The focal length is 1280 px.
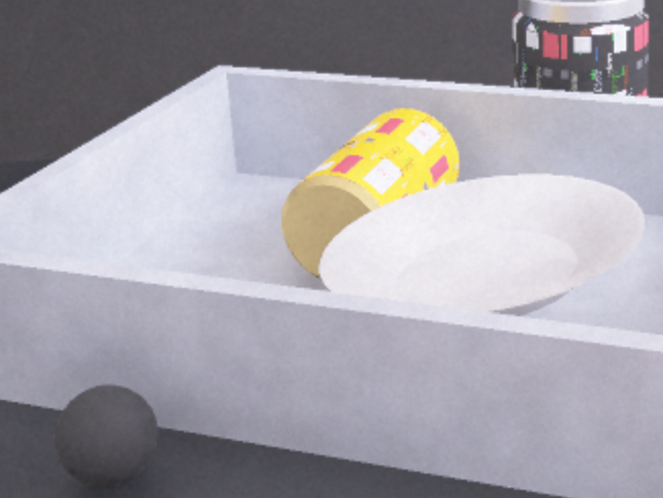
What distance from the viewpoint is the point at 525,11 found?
810mm

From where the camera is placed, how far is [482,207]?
2.262 ft

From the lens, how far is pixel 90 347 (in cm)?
61.1

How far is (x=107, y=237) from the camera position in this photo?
76.1cm

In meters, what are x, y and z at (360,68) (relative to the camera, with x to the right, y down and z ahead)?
(0.026, -0.168, 1.191)

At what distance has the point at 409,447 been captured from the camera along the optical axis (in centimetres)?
55.9

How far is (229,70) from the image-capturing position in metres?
0.866

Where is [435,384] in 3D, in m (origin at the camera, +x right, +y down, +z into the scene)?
(0.044, 0.056, 0.539)

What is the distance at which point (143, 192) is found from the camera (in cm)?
79.0

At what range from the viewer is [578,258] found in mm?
627

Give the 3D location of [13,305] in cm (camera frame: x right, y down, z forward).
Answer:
(-14.6, 2.5, 62.0)

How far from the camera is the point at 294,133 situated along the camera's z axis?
0.859 metres
